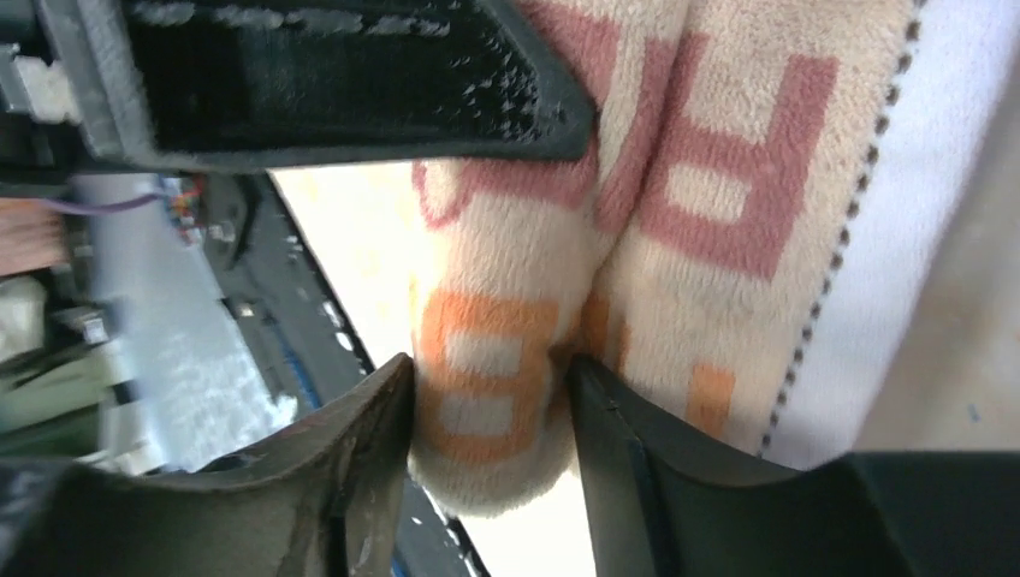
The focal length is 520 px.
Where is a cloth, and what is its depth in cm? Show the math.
Location: (646, 255)
Opposite edges: (409, 257), (843, 257)
Size in the image = 843 - 409 = 434 px
Physical size ≈ 9.2 cm
Depth = focal length * physical size / size in the image = 520 * 9.2 / 434 = 11.0 cm
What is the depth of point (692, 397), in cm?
12.2
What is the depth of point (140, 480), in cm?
3.9
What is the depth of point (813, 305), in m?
0.11
